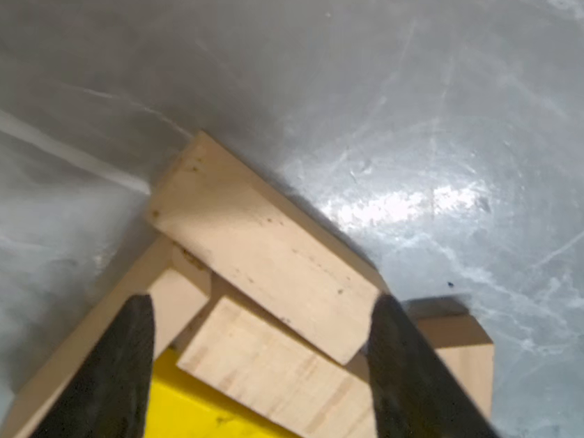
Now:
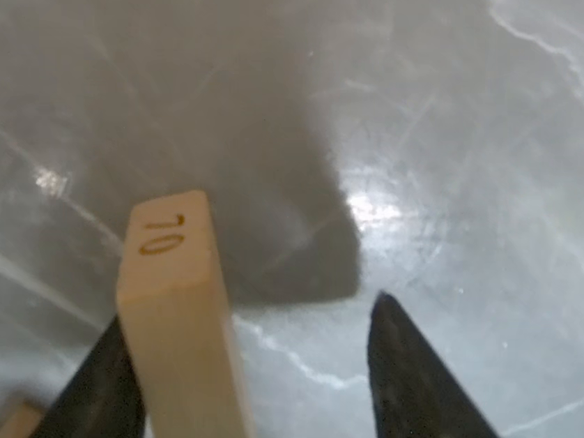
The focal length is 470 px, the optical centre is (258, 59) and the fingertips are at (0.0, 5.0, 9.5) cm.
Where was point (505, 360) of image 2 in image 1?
[526, 200]
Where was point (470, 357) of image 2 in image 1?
[497, 203]
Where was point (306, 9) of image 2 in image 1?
out of view
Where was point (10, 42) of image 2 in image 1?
[150, 55]
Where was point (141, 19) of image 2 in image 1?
[221, 21]
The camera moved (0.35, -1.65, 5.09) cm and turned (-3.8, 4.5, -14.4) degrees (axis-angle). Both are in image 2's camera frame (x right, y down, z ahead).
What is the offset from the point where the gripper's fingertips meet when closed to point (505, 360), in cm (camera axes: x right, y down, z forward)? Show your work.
Same point in image 1: (526, 200)
Lens distortion: small
Without the rotation = (526, 200) rotated by (3.8, -4.5, 14.4) degrees = (438, 216)
Parallax in y = 216 − 360 = -144 px
Pixels from centre = 216 − 59 = 157 px
Depth = (focal length × move down − pixels from centre × move ahead) / parallax = (470 × (-1.65) − 157 × 5.09) / (-144) = (-775.5 − 799.13) / (-144) = -1574.63 / (-144) = 10.9 cm
Right of the camera ≈ 5.7 cm
Down from the camera ≈ 6.5 cm
Offset = (right, down, depth) − fingertips = (5.7, 6.5, 10.9) − (0.0, 5.0, 9.5) = (5.7, 1.5, 1.4) cm
If I closed now, would that point be between the fingertips? no
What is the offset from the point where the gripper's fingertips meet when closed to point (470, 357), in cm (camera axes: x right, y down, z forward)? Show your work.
Same point in image 1: (497, 203)
Lens distortion: small
Without the rotation = (497, 203) rotated by (3.8, -4.5, 14.4) degrees = (412, 213)
Parallax in y = 213 − 357 = -144 px
Pixels from centre = 213 − 59 = 154 px
Depth = (focal length × move down − pixels from centre × move ahead) / parallax = (470 × (-1.65) − 154 × 5.09) / (-144) = (-775.5 − 783.86) / (-144) = -1559.36 / (-144) = 10.8 cm
Right of the camera ≈ 4.9 cm
Down from the camera ≈ 6.4 cm
Offset = (right, down, depth) − fingertips = (4.9, 6.4, 10.8) − (0.0, 5.0, 9.5) = (4.9, 1.4, 1.3) cm
If I closed now, would that point be between the fingertips? no
